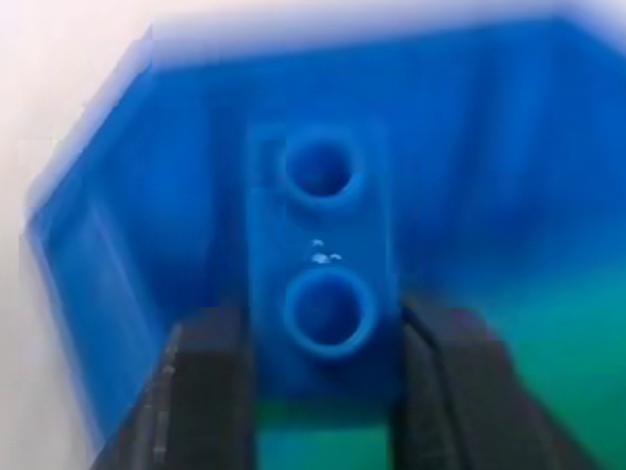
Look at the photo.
Input: Would a 2.6 centimetres slot accommodate the small blue block near (x=324, y=306) widthwise? Answer yes or no.
Output: yes
Input: How far into the scene is the small blue block near (x=324, y=306), counting from the camera in centimeters? No need to be exact. Say it as you would aloud.
Output: nine centimetres
